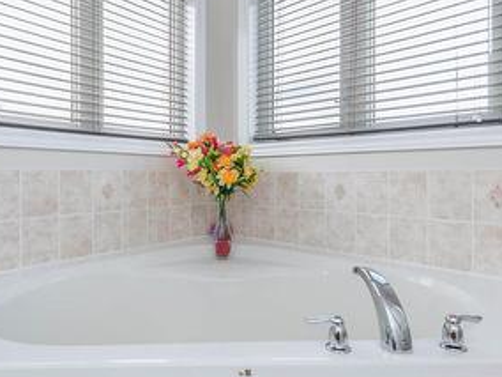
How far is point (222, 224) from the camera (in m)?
1.864
